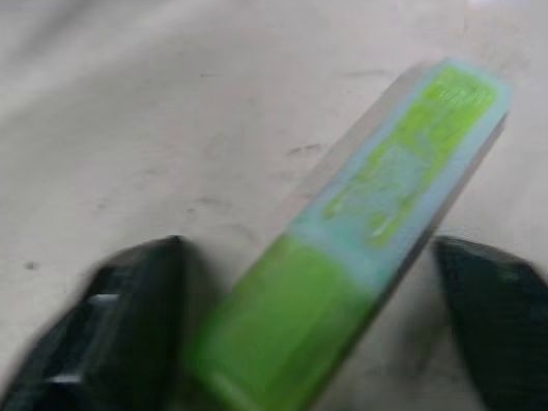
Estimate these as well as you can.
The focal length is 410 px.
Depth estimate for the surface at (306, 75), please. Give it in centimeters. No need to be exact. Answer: 13 cm.
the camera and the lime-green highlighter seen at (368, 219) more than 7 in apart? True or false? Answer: False.
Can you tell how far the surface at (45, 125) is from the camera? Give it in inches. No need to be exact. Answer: 5 in.
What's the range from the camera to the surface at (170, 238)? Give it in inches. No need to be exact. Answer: 4 in.
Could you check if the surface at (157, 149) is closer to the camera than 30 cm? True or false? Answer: True.
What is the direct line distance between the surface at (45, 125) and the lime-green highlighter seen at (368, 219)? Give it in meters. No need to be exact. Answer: 0.10 m.
